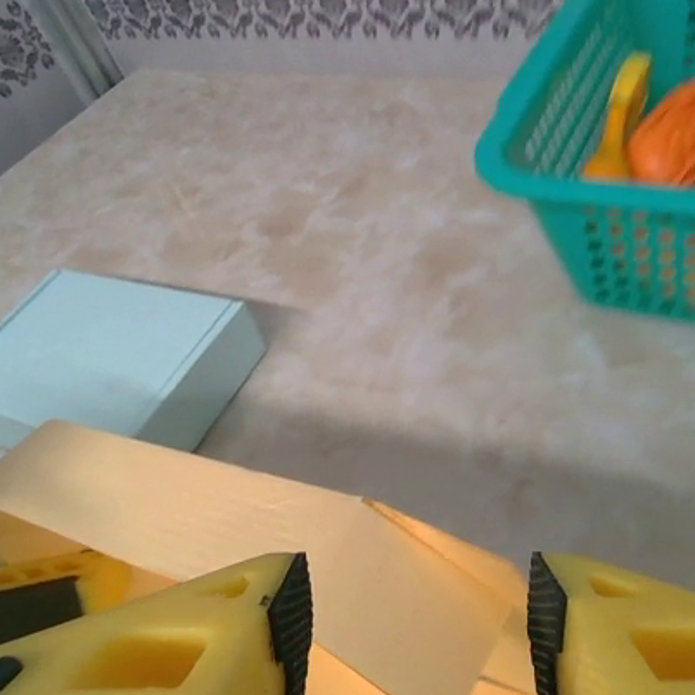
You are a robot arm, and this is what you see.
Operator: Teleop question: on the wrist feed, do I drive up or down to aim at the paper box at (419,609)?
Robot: down
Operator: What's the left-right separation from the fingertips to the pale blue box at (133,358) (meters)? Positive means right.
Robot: -0.147
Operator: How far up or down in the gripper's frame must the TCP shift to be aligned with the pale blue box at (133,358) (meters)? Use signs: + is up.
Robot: -0.095
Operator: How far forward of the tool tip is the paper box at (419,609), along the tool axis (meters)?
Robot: 0.043
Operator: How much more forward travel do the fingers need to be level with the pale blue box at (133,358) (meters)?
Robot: 0.244
